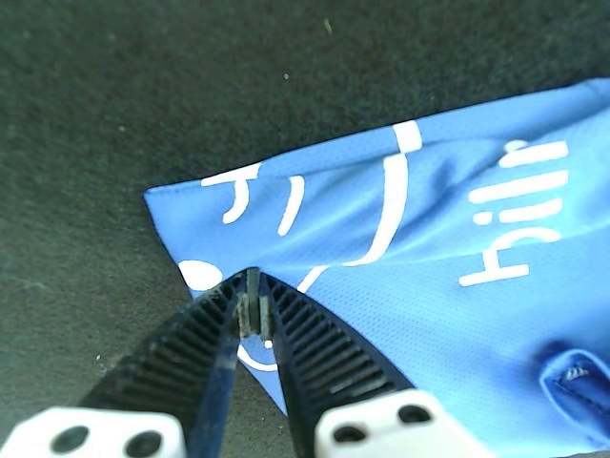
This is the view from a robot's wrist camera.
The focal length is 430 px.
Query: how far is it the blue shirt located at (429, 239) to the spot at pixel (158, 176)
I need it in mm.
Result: approx. 86 mm
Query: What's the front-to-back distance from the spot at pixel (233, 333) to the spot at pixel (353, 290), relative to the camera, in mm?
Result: approx. 40 mm
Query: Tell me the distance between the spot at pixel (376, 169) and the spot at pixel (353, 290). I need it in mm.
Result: approx. 45 mm
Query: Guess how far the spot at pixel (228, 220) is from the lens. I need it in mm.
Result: approx. 132 mm
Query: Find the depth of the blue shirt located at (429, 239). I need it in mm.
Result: approx. 139 mm
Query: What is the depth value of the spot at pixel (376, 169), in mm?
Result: approx. 127 mm
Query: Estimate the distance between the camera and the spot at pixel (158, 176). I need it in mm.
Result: approx. 124 mm
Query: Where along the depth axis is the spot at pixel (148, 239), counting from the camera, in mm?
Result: approx. 134 mm
